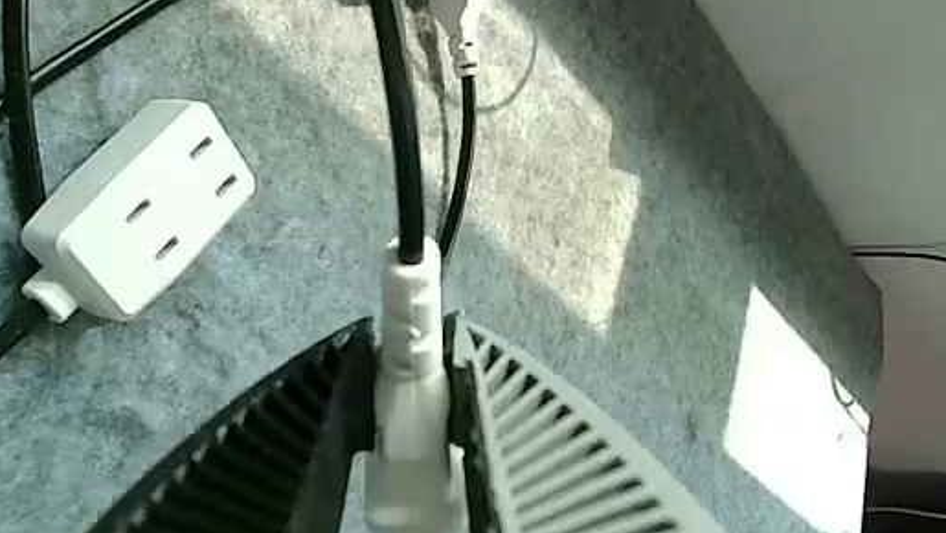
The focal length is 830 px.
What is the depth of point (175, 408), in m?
0.213
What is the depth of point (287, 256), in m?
0.244
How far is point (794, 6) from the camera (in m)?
0.466
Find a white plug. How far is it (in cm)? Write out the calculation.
Position in the image: (160, 190)
Endpoints: (43, 306), (221, 128)
Span in pixels = √((221 - 43)² + (306 - 128)²) = 252 px
True span ≈ 5.8 cm
Distance = focal length × true span / span in pixels = 830 × 5.8 / 252 = 19.1 cm
